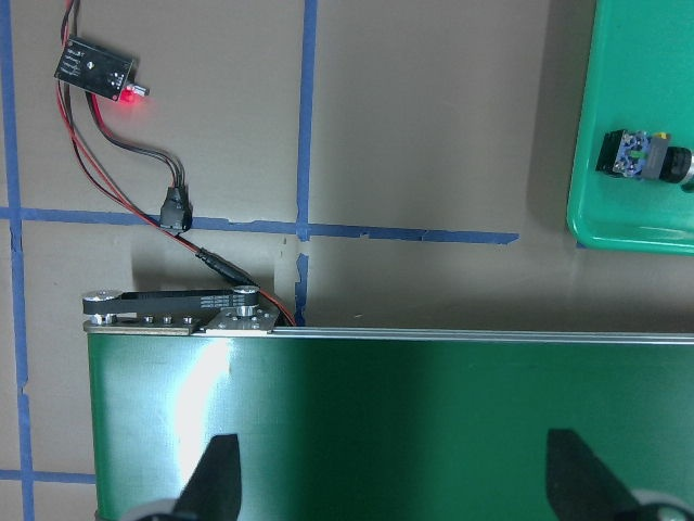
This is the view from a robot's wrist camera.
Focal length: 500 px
For this image, determine the depth of point (658, 261). Give it in inches.
=> About 17 inches.
Give me the depth of point (541, 487). Give it in inches.
=> It's roughly 15 inches from the lens.
What's the distance from my viewpoint to point (144, 399)? Give it in inches.
=> Roughly 15 inches from the viewpoint.
What's the camera's distance to point (88, 221)? Give it in inches.
=> I'd estimate 17 inches.
Let me know the depth of point (647, 262). Give it in inches.
=> I'd estimate 17 inches.
In this picture, how far from the camera is point (492, 500)? Give it in inches.
=> I'd estimate 15 inches.
What's the depth of point (412, 459) in this frame? Give it in inches.
=> Looks like 15 inches.
